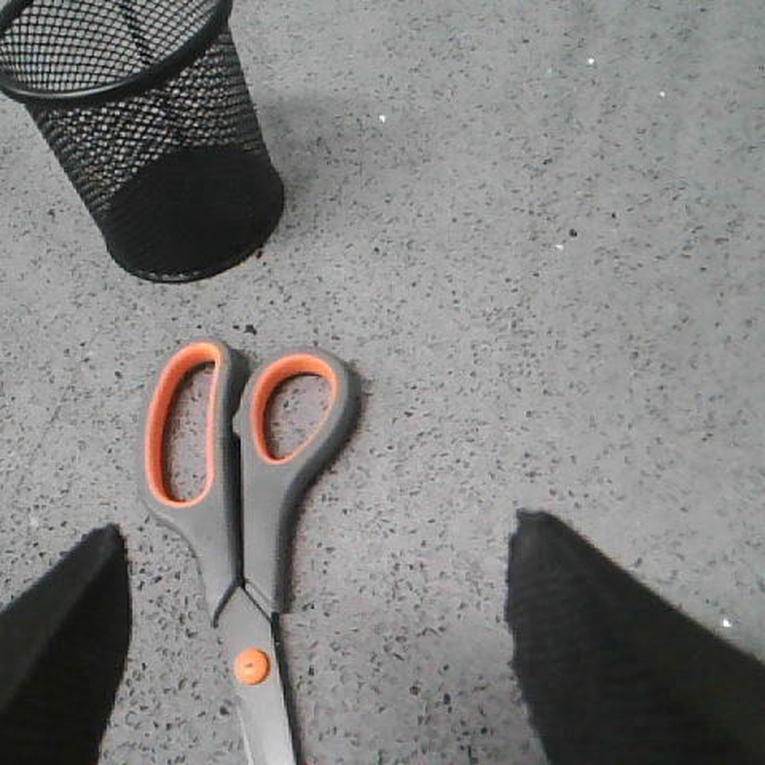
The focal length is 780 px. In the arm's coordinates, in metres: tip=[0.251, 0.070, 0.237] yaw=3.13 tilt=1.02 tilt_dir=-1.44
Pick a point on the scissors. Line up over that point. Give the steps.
Scissors: pixel (235, 526)
Going straight down, the gripper lands at: (433, 747)
Offset right in the picture ≈ -0.056 m
Offset up in the picture ≈ 0.066 m
Picture right, in the arm's axes = (cos(yaw), sin(yaw)) = (cos(3.13), sin(3.13)) = (-1.000, 0.012)
Picture up, in the arm's axes = (-sin(yaw), cos(yaw)) = (-0.012, -1.000)
Move = offset right × picture right + offset up × picture up = -0.056 × (-1.000, 0.012) + 0.066 × (-0.012, -1.000) = (0.055, -0.067) m
New position = tip + move = (0.251, 0.070) + (0.055, -0.067) = (0.306, 0.003) m
Distance to move = √(0.055² + (-0.067)²) = 0.087 m
Lined up before moving (within 0.02 m)? 0.087 ≥ 0.02, so no
